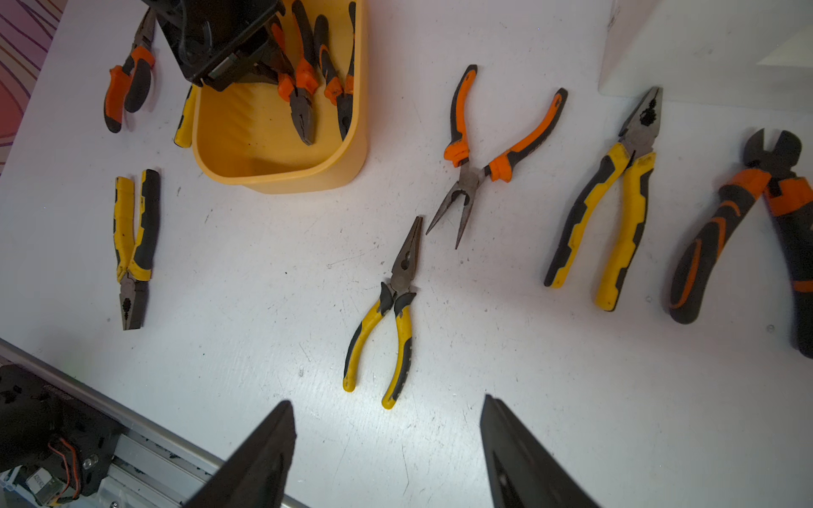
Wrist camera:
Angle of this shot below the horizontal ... 77°
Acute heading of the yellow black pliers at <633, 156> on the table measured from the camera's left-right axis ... 66°
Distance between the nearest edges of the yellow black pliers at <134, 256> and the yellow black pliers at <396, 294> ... 24.8 cm
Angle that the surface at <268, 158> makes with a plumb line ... 87°
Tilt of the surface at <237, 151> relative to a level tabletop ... 78°
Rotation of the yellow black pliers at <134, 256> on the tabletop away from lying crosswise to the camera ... 84°
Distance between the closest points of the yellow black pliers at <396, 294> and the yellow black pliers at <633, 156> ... 10.9 cm
